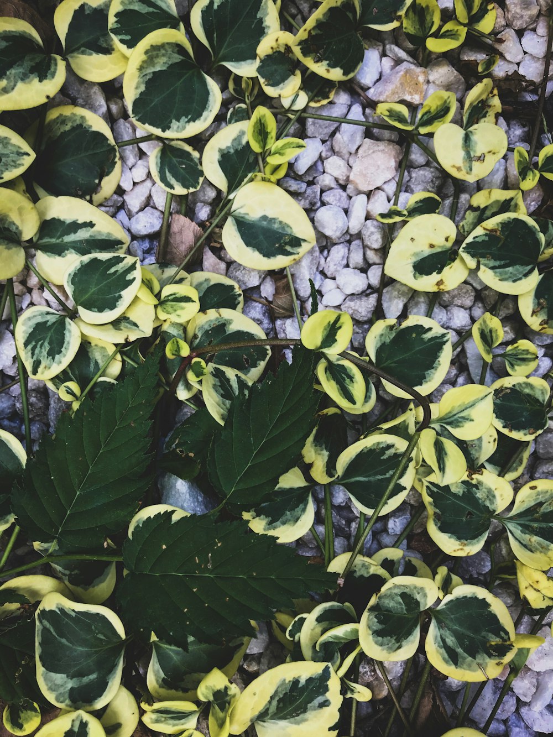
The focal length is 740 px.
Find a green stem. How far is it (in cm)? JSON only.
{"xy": [21, 369], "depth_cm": 34.3}
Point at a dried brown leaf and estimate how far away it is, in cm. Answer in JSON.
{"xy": [181, 239], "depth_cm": 35.7}
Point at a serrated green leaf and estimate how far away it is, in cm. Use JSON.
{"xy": [208, 578], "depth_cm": 29.9}
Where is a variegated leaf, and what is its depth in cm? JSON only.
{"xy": [77, 652], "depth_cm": 31.0}
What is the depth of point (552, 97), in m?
0.360
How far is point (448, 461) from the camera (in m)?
0.324
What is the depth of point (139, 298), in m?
0.336
